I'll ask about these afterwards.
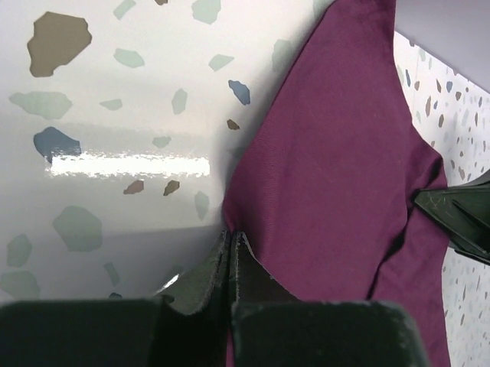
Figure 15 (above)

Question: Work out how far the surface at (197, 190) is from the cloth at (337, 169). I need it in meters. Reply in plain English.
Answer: It comes to 0.103 meters.

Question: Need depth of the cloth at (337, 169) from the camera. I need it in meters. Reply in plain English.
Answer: The camera is 0.200 meters from the cloth at (337, 169).

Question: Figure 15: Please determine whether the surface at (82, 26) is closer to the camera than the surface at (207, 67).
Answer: yes

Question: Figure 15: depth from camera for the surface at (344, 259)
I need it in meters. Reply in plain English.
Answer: I'd estimate 0.218 meters.

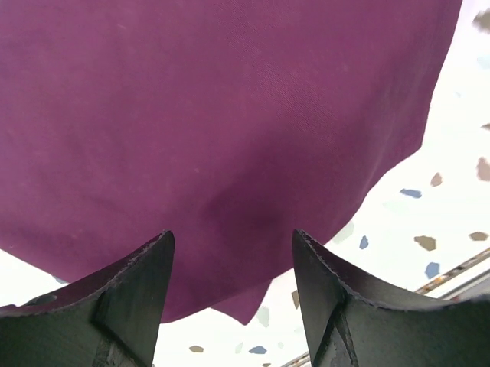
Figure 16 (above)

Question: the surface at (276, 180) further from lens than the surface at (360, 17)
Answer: yes

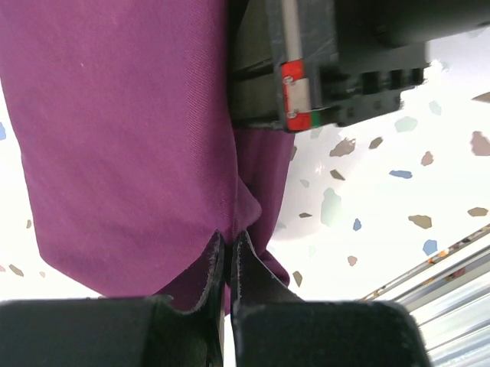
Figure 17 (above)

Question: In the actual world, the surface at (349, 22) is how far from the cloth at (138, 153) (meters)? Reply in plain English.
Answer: Roughly 0.143 meters.

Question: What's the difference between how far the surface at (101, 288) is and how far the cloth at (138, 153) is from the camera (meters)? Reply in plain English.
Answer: The surface at (101, 288) is 0.044 meters farther back.

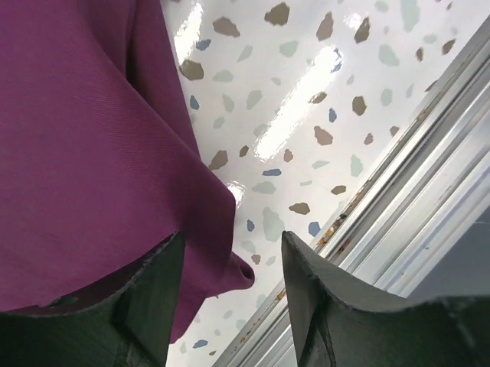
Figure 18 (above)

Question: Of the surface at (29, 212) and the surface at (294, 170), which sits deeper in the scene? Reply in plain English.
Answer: The surface at (294, 170) is farther.

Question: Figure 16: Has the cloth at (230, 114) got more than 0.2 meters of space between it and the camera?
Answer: no

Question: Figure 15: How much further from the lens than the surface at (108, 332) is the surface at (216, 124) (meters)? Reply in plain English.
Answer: Just about 0.113 meters.

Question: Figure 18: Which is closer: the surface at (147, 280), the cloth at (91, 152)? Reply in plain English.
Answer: It's the surface at (147, 280).

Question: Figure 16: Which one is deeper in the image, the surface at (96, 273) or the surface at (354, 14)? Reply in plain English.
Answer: I think the surface at (354, 14).

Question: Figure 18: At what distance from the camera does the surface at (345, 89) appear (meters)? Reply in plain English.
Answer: It's roughly 0.246 meters from the lens.

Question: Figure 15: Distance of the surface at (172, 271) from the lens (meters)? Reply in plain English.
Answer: Its depth is about 0.137 meters.

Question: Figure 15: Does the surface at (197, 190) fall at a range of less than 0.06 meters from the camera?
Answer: no

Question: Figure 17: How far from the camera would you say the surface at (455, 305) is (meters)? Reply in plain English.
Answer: About 0.254 meters.

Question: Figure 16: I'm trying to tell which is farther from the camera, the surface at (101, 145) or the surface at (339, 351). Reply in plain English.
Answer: Probably the surface at (101, 145).

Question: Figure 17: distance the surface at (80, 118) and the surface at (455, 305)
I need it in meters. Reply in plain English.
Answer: Roughly 0.329 meters in a straight line.

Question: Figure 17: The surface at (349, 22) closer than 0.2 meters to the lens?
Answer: yes

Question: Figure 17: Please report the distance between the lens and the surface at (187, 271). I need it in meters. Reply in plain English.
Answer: About 0.094 meters.

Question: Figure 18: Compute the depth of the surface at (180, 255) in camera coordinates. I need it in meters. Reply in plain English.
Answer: That's 0.137 meters.

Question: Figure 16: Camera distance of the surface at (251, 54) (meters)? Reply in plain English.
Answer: 0.152 meters, roughly.

